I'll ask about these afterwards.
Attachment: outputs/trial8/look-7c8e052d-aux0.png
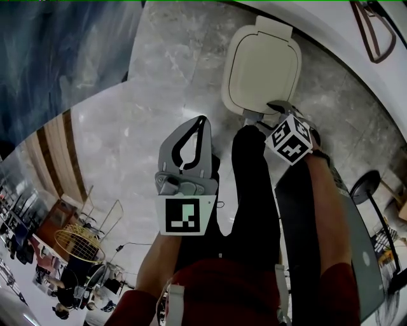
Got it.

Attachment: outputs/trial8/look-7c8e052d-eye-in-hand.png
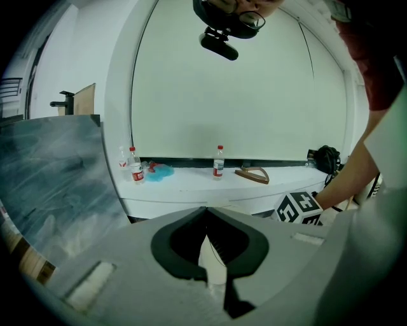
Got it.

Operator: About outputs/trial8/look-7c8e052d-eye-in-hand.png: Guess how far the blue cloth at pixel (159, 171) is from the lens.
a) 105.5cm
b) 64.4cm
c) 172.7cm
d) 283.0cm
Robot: b
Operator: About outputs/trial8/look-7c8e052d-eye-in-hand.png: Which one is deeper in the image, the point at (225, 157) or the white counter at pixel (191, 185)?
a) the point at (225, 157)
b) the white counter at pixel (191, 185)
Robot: a
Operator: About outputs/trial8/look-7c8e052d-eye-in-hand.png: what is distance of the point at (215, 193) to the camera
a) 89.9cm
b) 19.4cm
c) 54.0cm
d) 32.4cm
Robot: c
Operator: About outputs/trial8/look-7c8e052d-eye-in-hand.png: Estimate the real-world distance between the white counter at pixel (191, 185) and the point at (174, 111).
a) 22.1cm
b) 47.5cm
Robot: b
